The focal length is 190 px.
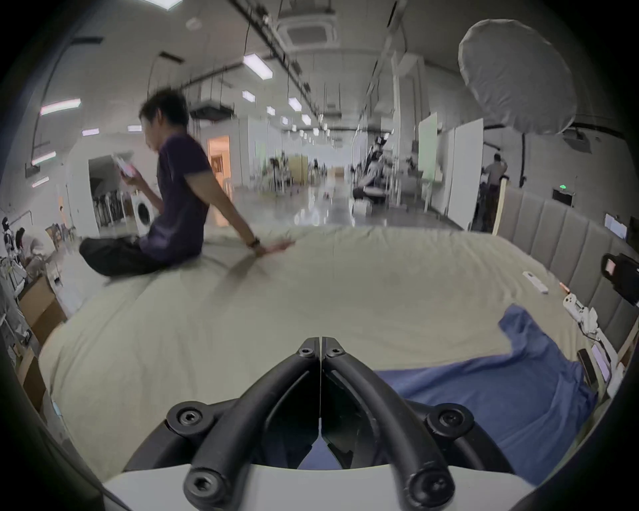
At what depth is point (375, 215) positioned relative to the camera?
3.062 meters

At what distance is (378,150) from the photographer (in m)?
3.416

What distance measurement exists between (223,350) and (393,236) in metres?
0.759

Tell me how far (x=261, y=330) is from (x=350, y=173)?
7.320m

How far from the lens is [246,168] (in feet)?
20.519

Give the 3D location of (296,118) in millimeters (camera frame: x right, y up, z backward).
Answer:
(-886, 5252, -5936)

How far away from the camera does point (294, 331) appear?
1.118ft

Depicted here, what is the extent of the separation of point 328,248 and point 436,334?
18.47 inches

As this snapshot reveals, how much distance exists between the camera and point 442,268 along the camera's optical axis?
0.537 m

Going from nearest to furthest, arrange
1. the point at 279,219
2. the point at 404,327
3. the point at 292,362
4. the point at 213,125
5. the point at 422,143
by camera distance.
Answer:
1. the point at 292,362
2. the point at 404,327
3. the point at 279,219
4. the point at 422,143
5. the point at 213,125

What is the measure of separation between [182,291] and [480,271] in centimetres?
95.4

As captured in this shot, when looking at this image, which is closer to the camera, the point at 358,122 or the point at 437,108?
the point at 437,108

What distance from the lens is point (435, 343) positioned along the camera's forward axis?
291mm

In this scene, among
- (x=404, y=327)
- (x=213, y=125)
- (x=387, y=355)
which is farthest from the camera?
(x=213, y=125)

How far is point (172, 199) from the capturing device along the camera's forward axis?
47.4cm

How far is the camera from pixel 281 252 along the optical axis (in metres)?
0.669

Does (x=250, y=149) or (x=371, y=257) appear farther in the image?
(x=250, y=149)

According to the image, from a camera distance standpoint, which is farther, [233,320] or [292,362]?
[233,320]

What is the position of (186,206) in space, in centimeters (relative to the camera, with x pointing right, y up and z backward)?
(-44.1, 16.6, -51.3)

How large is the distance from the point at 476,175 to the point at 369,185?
2.277m

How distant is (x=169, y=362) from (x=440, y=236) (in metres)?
1.065

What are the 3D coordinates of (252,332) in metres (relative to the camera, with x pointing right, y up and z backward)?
(-0.131, -0.148, -0.335)

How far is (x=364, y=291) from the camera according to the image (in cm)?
45.4
